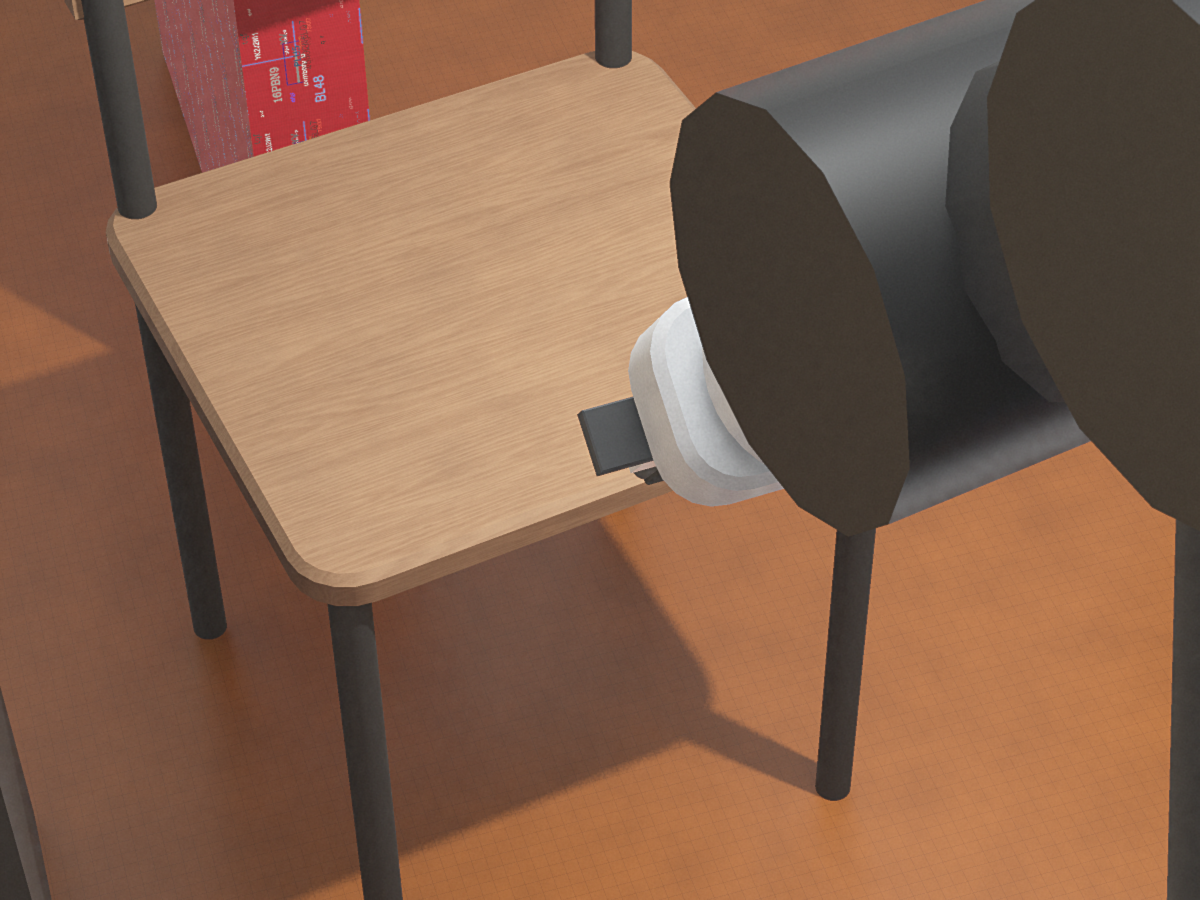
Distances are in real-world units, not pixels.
d(the point at (1183,206), the point at (578,577)): 6.1 feet
measured depth of the point at (578,577): 7.4 feet
the point at (1040,468) depth estimate: 7.7 feet
depth at the point at (763,436): 1.9 feet
closer: the point at (1183,206) or the point at (986,731): The point at (1183,206)
distance camera to the point at (321,706): 7.1 feet
estimated depth of the point at (1162,615): 7.3 feet
